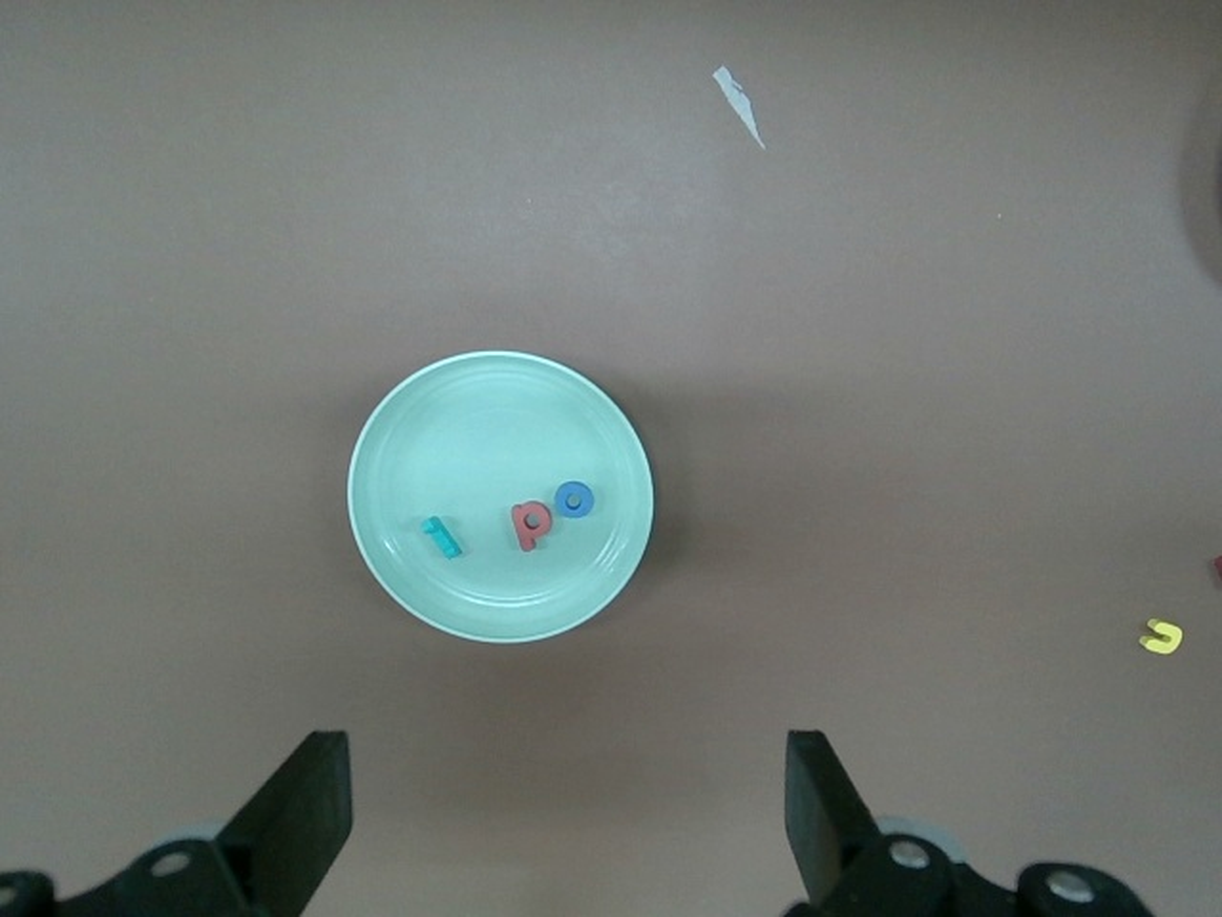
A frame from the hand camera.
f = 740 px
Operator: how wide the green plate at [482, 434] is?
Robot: 199 millimeters.
